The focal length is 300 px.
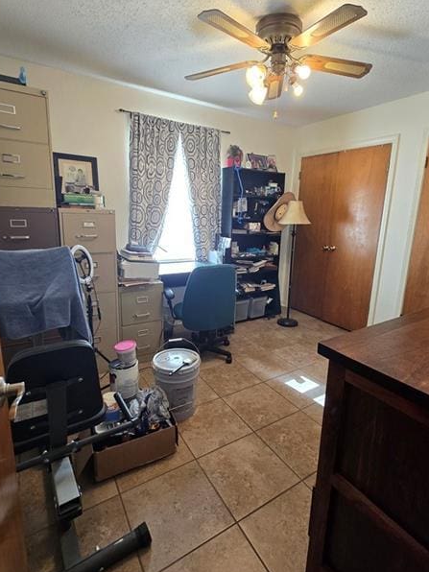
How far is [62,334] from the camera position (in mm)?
1984

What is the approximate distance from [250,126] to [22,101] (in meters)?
2.45

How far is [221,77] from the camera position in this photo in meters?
2.50

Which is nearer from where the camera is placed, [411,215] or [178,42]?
[178,42]

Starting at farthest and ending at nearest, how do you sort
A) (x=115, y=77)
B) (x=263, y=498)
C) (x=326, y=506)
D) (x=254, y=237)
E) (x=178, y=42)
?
(x=254, y=237), (x=115, y=77), (x=178, y=42), (x=263, y=498), (x=326, y=506)

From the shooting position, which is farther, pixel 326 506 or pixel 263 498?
pixel 263 498

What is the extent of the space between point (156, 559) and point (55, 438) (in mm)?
643

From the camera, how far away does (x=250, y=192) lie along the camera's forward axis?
12.1ft

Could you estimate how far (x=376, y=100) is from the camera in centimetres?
282

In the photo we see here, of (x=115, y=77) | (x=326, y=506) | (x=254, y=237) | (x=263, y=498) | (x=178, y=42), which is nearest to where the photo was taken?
(x=326, y=506)

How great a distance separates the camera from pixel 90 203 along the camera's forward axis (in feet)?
8.06

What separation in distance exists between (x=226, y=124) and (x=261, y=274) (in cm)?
191

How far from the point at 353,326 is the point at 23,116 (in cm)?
365

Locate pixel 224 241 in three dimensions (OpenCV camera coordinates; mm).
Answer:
(127, -547, 3547)

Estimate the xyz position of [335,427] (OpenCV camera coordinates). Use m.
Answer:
(0.39, 0.45, 0.95)

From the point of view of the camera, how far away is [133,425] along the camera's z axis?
163cm

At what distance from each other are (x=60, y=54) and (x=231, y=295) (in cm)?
229

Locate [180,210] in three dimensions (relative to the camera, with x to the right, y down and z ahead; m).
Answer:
(-0.38, -0.88, 3.42)

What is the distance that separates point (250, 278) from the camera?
13.0 ft

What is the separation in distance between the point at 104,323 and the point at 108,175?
1.44 m

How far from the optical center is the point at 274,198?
12.5ft

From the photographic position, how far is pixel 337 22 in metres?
1.31

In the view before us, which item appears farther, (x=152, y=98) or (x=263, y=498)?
(x=152, y=98)
